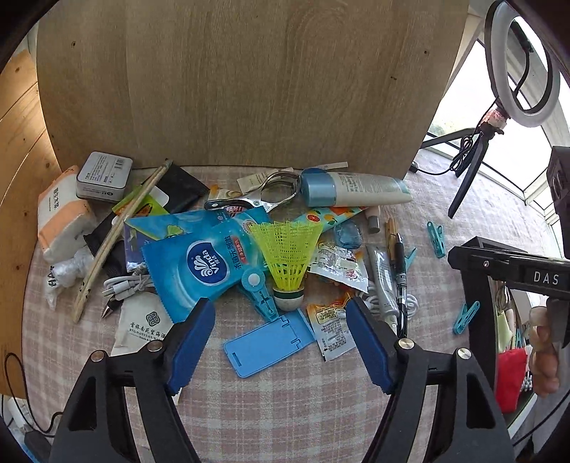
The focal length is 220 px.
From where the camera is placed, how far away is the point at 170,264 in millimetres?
150

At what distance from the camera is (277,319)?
0.183 m

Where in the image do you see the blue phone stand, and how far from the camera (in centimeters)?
[267,344], 17.3 centimeters

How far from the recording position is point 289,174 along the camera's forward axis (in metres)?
0.243

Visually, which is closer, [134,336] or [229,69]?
[134,336]

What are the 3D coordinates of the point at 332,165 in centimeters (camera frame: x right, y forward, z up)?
(6.5, 26.2, 9.3)

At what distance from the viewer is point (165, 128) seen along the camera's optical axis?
0.213 meters

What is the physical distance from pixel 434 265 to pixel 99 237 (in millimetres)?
418

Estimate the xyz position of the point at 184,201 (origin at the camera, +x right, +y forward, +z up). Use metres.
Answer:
(-0.103, 0.215, 0.039)

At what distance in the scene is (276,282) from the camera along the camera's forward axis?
181 millimetres

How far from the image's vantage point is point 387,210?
10.83 inches

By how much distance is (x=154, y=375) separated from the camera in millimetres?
54

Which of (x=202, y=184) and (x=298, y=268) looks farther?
(x=202, y=184)

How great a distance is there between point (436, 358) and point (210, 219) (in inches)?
7.86

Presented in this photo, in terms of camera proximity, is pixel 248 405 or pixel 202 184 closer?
pixel 248 405

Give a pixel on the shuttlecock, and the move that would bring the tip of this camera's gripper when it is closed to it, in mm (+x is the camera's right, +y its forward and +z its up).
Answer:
(287,262), offset (5, 47, 16)

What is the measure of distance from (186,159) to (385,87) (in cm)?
25.5

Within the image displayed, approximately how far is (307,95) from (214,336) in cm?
25.2

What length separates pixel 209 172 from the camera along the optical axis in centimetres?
25.3
